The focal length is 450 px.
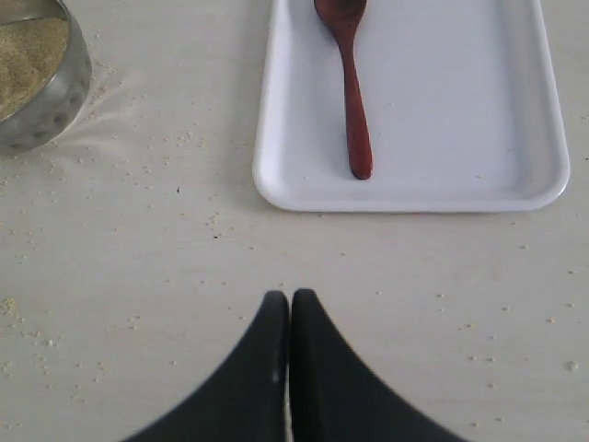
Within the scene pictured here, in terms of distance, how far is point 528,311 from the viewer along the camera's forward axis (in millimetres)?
258

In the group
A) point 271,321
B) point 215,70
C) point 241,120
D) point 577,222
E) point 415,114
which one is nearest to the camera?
point 271,321

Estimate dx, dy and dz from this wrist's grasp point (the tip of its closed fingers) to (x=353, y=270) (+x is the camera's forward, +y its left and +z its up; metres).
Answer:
(0.165, -0.039, -0.011)

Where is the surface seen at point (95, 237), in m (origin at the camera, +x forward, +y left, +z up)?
(0.330, 0.142, -0.026)

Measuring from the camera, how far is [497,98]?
316mm

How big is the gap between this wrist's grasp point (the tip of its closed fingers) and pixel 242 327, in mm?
172

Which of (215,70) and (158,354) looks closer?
(158,354)

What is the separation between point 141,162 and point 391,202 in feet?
0.627

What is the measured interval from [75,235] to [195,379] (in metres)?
0.142

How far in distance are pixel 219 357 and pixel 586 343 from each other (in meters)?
0.206

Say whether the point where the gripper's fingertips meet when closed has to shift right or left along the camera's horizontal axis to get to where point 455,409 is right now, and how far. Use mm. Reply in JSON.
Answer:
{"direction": "right", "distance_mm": 88}

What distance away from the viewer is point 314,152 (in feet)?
1.062

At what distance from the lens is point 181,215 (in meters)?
0.325

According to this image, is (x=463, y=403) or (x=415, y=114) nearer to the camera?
(x=463, y=403)

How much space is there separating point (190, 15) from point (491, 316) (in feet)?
1.116

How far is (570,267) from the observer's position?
0.263 metres

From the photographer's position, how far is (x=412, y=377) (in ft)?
0.837

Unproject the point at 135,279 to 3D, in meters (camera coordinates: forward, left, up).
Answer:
(0.310, 0.106, -0.053)

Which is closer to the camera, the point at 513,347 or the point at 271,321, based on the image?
the point at 271,321

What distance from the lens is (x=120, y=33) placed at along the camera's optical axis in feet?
1.352

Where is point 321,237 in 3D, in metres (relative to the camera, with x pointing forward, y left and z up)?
(0.298, -0.019, -0.023)

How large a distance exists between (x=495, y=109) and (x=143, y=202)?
0.257m

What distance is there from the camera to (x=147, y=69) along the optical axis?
38.8 cm

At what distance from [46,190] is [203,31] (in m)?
0.183

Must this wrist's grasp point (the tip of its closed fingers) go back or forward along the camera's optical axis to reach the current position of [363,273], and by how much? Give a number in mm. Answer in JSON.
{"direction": "forward", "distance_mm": 163}

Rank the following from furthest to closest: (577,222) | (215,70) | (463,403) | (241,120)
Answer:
1. (215,70)
2. (241,120)
3. (577,222)
4. (463,403)

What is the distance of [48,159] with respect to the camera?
1.203ft
